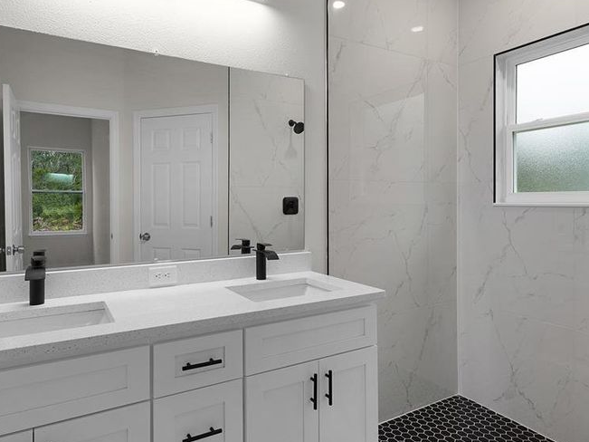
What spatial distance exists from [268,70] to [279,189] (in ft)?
1.95

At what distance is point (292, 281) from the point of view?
194cm

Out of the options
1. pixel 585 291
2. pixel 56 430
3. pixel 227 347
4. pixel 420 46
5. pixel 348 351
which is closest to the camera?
pixel 56 430

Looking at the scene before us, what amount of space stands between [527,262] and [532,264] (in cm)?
3

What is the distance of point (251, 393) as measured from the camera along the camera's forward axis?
1419mm

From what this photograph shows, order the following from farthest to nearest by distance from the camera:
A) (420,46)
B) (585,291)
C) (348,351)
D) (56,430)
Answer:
1. (420,46)
2. (585,291)
3. (348,351)
4. (56,430)

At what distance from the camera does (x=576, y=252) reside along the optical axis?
85.4 inches

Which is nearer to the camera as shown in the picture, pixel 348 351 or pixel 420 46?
pixel 348 351

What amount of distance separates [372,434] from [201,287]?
3.01ft

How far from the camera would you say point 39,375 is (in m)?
1.07

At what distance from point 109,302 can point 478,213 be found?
2.14 metres

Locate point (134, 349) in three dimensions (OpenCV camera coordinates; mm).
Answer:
(-464, 369, 1206)

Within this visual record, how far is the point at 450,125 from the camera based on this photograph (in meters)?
2.68

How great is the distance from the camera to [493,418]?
2507 mm

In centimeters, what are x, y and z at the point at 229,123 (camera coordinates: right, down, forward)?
(-31, -46, 195)

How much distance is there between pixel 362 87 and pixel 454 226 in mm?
1093

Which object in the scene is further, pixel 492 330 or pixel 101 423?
pixel 492 330

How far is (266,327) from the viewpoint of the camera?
1444 mm

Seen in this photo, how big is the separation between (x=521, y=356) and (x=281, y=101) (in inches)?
76.3

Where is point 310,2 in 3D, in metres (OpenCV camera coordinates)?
(0.08, -1.14, 2.15)

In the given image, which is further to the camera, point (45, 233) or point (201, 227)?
point (201, 227)

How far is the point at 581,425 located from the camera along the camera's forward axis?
2188 mm

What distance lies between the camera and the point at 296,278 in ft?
6.51
